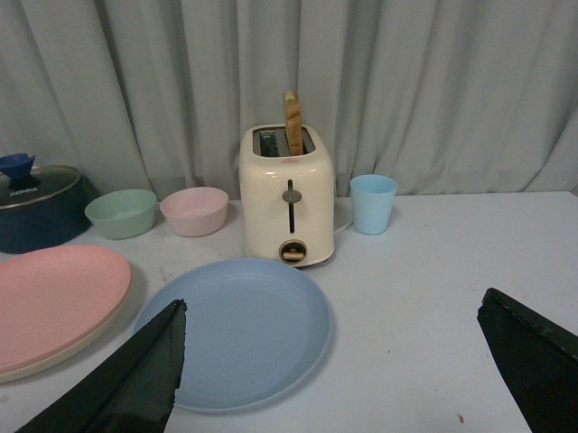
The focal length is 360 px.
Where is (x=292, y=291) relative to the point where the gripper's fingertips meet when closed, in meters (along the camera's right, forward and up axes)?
(-0.005, 0.376, -0.071)

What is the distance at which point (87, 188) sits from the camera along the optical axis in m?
0.65

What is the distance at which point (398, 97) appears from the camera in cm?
60.5

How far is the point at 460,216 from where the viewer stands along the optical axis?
660mm

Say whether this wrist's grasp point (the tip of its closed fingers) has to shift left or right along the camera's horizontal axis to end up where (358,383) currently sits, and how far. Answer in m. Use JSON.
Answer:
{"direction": "right", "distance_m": 0.063}

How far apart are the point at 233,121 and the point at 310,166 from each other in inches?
8.87

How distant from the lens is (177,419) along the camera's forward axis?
0.34 m

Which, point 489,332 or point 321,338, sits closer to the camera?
point 489,332

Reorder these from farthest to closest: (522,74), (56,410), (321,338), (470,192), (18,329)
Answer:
1. (470,192)
2. (522,74)
3. (18,329)
4. (321,338)
5. (56,410)

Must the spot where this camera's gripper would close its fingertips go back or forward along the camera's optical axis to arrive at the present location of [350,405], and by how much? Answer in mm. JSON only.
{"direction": "forward", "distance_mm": 249}

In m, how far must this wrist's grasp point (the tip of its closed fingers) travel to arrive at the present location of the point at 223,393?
0.31

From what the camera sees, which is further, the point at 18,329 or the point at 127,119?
the point at 127,119

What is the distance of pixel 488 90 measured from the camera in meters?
0.61

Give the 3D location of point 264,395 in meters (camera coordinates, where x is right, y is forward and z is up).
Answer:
(-0.025, 0.350, -0.171)

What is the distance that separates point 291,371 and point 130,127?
1.661ft

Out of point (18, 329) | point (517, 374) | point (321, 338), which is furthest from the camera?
point (18, 329)

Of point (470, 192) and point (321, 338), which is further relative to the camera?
point (470, 192)

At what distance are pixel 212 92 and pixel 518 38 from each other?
494 mm

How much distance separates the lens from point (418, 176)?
27.47 inches

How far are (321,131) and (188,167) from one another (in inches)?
9.98

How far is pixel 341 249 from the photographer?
0.58 metres

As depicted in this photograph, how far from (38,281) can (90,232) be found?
143 mm

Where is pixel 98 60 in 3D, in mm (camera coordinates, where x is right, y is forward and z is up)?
(-300, 561, 253)

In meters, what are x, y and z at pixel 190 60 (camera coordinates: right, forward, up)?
(-0.156, 0.560, 0.251)

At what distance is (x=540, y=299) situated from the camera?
476mm

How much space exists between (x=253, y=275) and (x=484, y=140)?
49.2 cm

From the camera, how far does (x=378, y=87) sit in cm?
58.9
